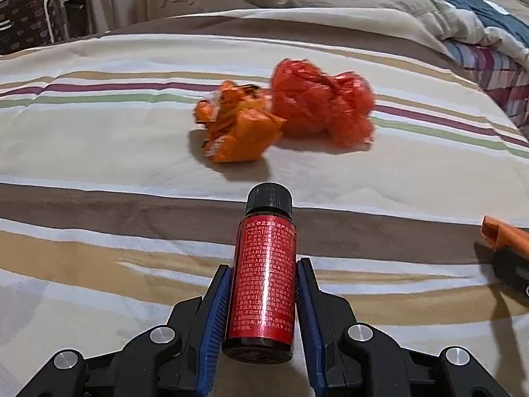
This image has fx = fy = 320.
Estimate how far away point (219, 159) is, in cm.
18.7
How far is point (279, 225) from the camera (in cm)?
11.9
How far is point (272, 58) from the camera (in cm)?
30.0
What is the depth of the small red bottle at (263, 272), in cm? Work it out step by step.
True size ≈ 2.1 cm
Opposite edges: (233, 271), (295, 275)
Size in pixels = sqrt((295 - 233)^2 + (275 - 271)^2) = 62 px
Depth = focal length * true size / size in pixels = 320 * 2.1 / 62 = 10.8 cm
